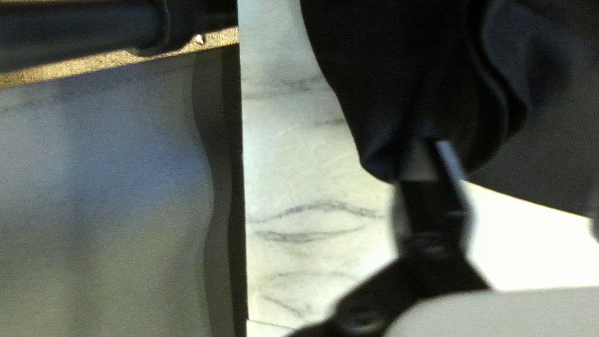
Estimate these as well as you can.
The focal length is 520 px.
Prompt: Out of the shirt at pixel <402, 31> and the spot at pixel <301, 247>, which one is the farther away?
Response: spot at pixel <301, 247>

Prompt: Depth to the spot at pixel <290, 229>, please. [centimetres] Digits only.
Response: 23.8

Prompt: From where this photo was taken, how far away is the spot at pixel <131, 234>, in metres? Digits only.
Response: 0.213

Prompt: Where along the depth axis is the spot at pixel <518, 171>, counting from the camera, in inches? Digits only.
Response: 7.5

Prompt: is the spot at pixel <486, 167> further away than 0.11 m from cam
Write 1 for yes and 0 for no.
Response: 1

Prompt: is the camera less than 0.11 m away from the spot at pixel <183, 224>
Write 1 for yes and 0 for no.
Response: 0

